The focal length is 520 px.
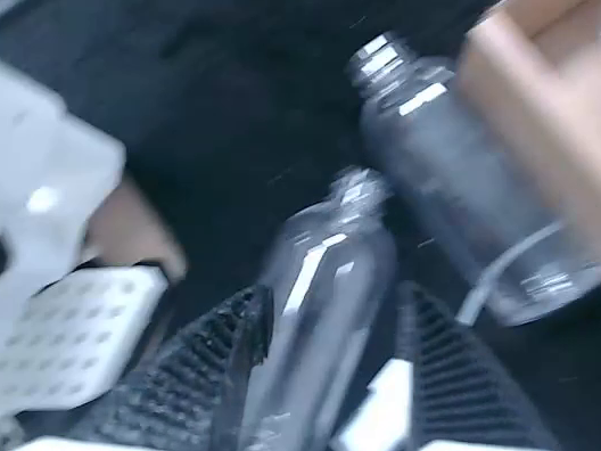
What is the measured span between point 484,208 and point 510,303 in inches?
1.43

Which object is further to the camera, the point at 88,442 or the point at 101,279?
the point at 101,279

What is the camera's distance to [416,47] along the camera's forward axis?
206 millimetres

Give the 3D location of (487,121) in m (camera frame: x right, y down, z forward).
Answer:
(0.071, -0.040, 0.195)

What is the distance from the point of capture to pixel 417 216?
200mm

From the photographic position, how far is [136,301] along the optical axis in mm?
207

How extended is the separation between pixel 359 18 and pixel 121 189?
0.121 meters

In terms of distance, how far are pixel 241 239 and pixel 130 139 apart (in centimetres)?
6.4

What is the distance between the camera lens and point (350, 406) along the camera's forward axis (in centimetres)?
20.2

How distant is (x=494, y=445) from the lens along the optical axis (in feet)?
0.268

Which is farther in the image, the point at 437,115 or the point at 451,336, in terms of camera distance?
the point at 437,115

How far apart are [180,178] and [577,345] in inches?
6.55

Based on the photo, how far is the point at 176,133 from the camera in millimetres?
216

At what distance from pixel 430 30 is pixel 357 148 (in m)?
0.056

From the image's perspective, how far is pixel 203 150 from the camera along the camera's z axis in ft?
0.702

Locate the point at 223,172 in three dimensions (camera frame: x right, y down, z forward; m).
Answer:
(-0.031, -0.022, 0.212)

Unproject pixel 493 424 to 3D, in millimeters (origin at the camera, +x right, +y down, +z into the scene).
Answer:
(32, 33, 85)

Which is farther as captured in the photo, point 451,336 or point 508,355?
point 508,355

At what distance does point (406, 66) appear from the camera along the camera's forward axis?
20.1 centimetres

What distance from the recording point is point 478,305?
0.195m

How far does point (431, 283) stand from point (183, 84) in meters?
0.129
